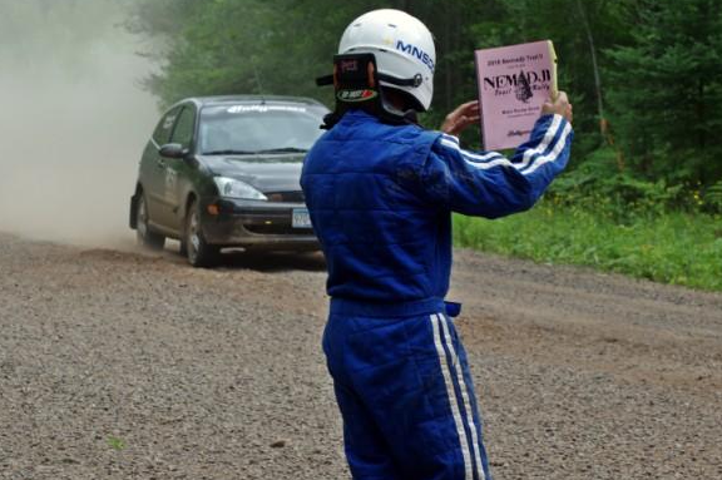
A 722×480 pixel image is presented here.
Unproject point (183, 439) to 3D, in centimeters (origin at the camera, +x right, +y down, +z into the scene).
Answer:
(-93, 105, 757)

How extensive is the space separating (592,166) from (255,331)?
13086mm

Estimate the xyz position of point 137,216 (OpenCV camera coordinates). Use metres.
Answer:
(-2.89, -0.31, 18.60)

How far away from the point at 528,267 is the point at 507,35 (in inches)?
556

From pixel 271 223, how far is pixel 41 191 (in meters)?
18.4

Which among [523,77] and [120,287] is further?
[120,287]

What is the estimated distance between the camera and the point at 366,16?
400 cm

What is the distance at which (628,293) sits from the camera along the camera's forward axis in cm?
1447

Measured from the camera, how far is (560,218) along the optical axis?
68.6 feet

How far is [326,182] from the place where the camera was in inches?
160

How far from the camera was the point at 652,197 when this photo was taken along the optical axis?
69.6 feet

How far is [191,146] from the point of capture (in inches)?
645

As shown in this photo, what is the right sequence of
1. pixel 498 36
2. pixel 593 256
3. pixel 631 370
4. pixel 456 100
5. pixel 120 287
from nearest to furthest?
pixel 631 370
pixel 120 287
pixel 593 256
pixel 498 36
pixel 456 100

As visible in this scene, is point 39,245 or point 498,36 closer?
point 39,245

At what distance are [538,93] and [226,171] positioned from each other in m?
11.3

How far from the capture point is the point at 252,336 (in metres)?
10.9

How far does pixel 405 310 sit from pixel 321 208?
40cm

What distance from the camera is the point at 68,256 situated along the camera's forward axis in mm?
16815

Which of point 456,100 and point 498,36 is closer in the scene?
point 498,36

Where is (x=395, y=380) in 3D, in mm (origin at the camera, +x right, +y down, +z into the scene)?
(93, 380, 3924)

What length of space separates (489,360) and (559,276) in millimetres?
6082

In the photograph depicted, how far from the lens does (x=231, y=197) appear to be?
49.4ft

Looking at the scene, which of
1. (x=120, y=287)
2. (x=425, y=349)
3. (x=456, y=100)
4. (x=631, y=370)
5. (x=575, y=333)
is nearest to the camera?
(x=425, y=349)
